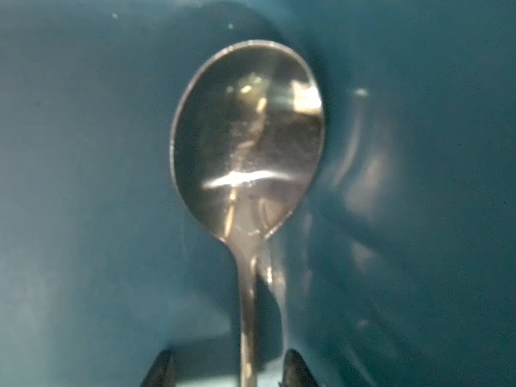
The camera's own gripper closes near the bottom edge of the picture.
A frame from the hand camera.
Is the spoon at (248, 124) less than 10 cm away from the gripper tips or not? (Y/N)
Y

